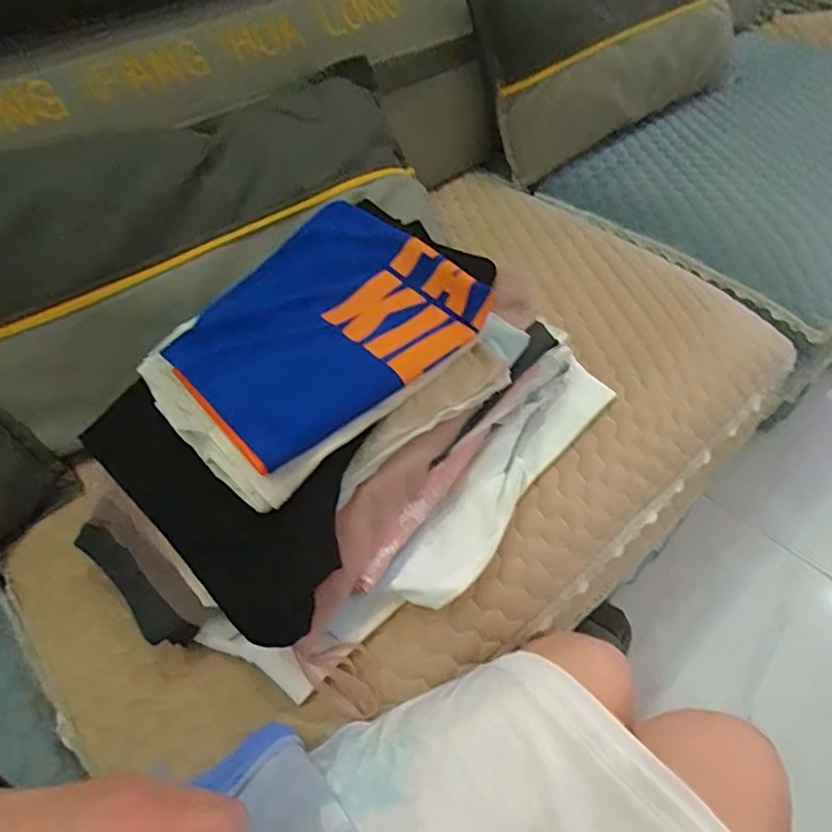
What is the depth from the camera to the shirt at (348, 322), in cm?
53.8
